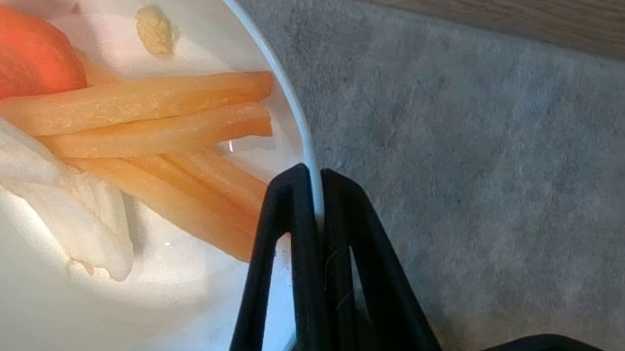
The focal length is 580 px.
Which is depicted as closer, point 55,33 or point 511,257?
point 55,33

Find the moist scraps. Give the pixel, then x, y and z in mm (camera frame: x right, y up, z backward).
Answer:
[122,141], at (-46, 8, -138)

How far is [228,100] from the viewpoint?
136mm

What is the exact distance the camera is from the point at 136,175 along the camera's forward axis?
0.143m

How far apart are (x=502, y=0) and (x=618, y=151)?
0.235 meters

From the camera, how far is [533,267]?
77.9 cm

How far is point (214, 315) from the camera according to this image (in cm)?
15.5

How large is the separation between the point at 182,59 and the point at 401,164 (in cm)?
63.3

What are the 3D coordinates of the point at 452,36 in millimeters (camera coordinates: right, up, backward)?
(168, 168, -727)

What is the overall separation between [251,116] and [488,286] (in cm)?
71.5

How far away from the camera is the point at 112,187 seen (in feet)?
0.489

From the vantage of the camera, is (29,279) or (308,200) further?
(29,279)

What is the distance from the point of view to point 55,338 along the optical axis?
148 mm

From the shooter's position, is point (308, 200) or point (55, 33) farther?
point (55, 33)

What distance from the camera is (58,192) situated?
14.6 cm

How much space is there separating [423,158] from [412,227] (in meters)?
0.092

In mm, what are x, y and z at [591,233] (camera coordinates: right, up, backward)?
(357, -77, -770)

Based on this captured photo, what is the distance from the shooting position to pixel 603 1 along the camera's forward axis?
70.9 cm
